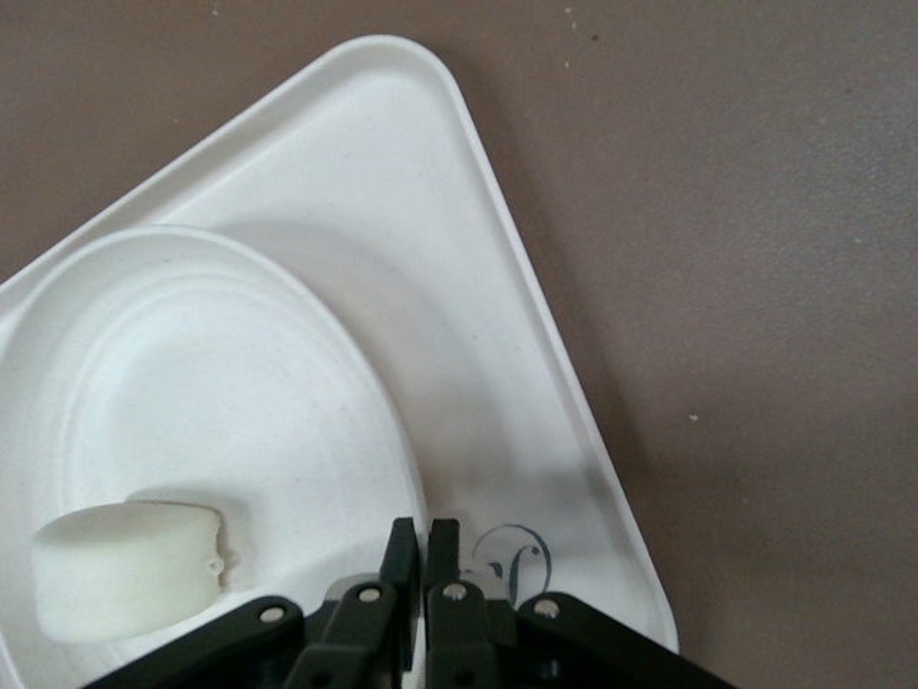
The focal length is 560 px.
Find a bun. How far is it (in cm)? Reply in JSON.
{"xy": [128, 566], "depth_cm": 17.5}
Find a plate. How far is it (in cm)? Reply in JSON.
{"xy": [214, 386], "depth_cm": 19.7}
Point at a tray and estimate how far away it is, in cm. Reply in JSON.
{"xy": [486, 330], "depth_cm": 16.7}
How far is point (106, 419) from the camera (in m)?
0.217
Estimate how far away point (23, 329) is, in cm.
20.2
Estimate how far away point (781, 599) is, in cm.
14.2
